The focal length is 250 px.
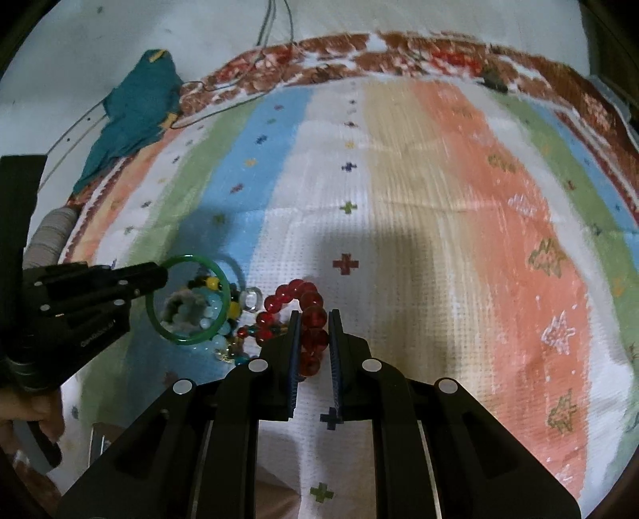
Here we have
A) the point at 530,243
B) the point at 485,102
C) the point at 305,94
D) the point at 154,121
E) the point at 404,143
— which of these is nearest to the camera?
the point at 530,243

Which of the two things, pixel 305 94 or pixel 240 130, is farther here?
pixel 305 94

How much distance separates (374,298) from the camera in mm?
172

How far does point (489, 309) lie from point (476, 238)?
0.06 m

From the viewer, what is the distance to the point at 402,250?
18.5 cm

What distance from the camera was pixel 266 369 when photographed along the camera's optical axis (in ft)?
0.24

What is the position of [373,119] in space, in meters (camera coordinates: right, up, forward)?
(0.079, 0.207, 0.312)

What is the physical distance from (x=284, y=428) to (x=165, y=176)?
42.9 centimetres

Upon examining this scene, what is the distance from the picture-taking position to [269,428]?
137 millimetres

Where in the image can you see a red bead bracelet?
(313, 319)

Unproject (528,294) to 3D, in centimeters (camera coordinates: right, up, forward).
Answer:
(16.9, -2.7, 14.2)

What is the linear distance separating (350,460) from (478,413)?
106 mm

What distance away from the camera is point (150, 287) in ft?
0.49

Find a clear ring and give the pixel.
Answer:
(250, 298)

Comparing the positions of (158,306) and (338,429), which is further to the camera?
(158,306)

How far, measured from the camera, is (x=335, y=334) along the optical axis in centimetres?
9.8

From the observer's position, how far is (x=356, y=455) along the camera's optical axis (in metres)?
0.12

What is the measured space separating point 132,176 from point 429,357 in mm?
627

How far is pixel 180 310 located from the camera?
20.1cm
